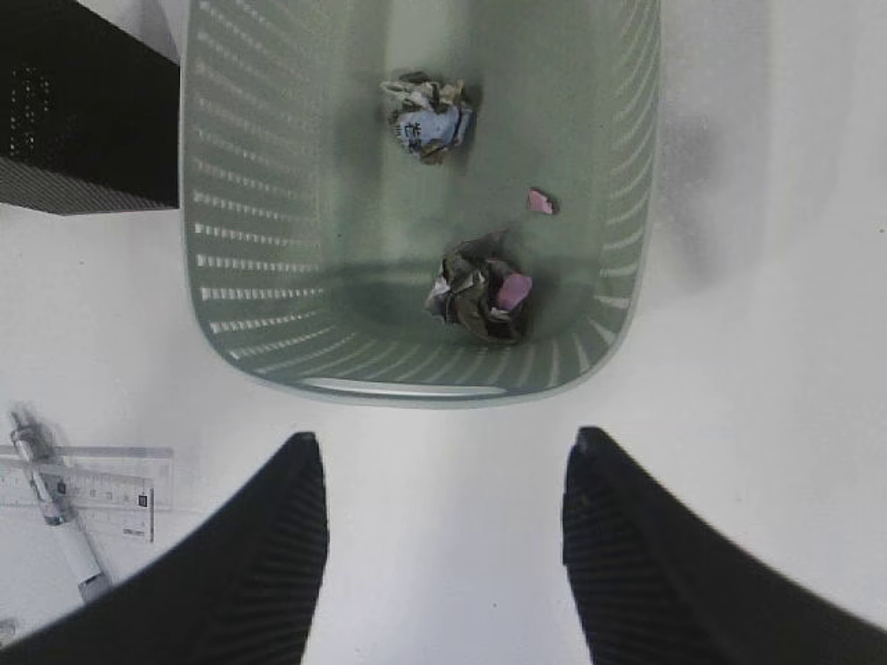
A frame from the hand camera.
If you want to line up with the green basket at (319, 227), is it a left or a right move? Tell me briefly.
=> From the hand's current position, the green basket at (319, 227) is to the left.
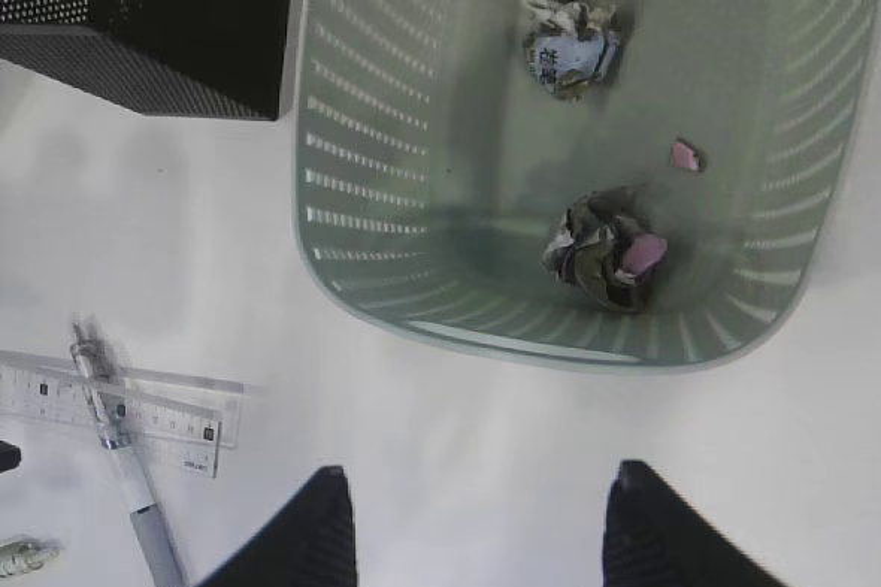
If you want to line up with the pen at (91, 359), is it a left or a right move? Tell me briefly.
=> From the hand's current position, the pen at (91, 359) is to the left.
